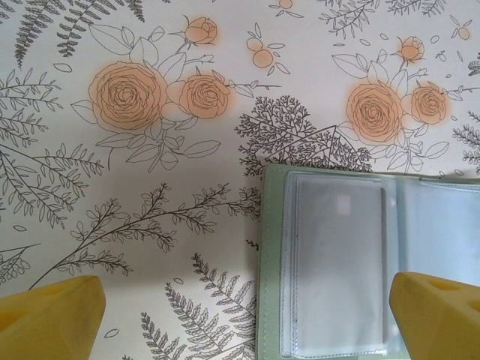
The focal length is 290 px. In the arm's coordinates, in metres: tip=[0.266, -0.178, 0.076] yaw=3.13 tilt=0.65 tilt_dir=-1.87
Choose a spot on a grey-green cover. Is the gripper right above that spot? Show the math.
Grey-green cover: pixel (274, 262)
Where the gripper would land: (222, 265)
Error right in the image ≈ 0.028 m
Error up in the image ≈ 0.000 m
Image right, in the arm's axes = (cos(yaw), sin(yaw)) = (cos(3.13), sin(3.13)) = (-1.000, 0.012)
Image up, in the arm's axes = (-sin(yaw), cos(yaw)) = (-0.012, -1.000)
Move = error right × image right + error up × image up = 0.028 × (-1.000, 0.012) + 0.000 × (-0.012, -1.000) = (-0.028, 0.000) m
Goal = tip + move = (0.266, -0.178) + (-0.028, 0.000) = (0.238, -0.178) m
Distance to move = √((-0.028)² + 0.000²) = 0.028 m
Lined up (within 0.02 m)? 0.028 ≥ 0.02, so no
